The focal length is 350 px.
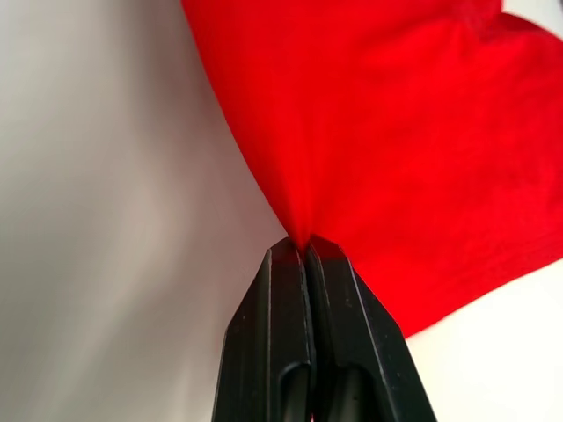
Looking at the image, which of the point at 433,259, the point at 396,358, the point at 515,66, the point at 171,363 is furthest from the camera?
the point at 515,66

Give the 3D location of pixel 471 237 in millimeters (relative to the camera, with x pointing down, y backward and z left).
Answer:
(14, -164, -91)

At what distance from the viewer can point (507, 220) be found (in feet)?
0.588

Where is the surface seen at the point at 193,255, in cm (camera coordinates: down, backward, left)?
(1.5, -11.0, 2.8)

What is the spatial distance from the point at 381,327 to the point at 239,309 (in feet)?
0.087

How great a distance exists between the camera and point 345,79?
0.516ft

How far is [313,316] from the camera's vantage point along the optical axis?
0.067m

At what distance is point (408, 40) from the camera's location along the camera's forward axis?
0.178m

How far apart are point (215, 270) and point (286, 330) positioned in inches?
2.19

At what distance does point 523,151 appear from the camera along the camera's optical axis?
20.0 centimetres

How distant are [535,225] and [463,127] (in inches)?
2.72

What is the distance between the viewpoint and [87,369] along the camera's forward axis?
3.60 inches

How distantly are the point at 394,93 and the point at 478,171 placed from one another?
0.204 feet

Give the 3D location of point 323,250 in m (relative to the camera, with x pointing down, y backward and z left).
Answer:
(0.009, -0.079, -0.009)

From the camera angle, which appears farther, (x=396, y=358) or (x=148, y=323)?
(x=148, y=323)

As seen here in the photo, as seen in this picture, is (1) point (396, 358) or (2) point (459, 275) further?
(2) point (459, 275)

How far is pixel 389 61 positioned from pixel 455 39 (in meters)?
0.057

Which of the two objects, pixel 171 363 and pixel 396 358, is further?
pixel 171 363

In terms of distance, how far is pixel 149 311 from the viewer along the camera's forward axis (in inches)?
3.98

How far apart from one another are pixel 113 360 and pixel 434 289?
122 mm

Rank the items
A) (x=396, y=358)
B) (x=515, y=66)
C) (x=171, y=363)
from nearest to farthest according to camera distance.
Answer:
(x=396, y=358) → (x=171, y=363) → (x=515, y=66)

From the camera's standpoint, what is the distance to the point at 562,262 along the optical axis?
0.709ft

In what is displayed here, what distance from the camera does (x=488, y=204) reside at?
176 mm
